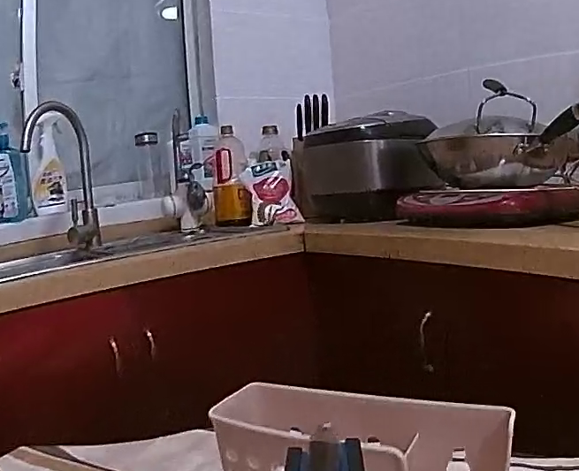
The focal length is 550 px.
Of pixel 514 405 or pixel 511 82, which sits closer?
pixel 514 405

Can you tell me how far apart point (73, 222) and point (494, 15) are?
1174 mm

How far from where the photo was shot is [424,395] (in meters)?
0.853

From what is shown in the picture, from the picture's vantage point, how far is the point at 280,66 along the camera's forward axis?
1727mm

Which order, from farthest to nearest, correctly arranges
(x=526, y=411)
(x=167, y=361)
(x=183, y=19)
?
(x=183, y=19)
(x=167, y=361)
(x=526, y=411)

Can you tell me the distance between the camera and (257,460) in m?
0.309

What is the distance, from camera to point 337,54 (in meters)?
1.805

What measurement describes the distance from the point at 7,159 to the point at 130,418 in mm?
784

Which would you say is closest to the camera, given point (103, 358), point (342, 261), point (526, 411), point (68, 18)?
point (526, 411)

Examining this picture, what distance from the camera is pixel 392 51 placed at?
1.588 metres

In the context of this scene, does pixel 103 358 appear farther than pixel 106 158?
No

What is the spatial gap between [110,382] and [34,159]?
78.1 cm

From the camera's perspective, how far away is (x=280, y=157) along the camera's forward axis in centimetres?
142.4

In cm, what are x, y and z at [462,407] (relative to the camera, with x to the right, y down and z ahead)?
(10.4, 10.1, 30.1)

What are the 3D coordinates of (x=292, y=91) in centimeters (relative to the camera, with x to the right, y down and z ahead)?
(0.5, -47.7, 174.8)

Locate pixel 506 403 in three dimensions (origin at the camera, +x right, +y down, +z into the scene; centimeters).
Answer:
(31.3, 23.4, 70.7)

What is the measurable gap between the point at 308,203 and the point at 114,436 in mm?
691

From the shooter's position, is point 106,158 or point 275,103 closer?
point 106,158

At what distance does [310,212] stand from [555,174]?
0.586 metres

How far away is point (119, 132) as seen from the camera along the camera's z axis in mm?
1608

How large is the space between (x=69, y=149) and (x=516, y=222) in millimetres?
1147

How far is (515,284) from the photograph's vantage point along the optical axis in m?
0.683

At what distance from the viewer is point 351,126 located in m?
1.146
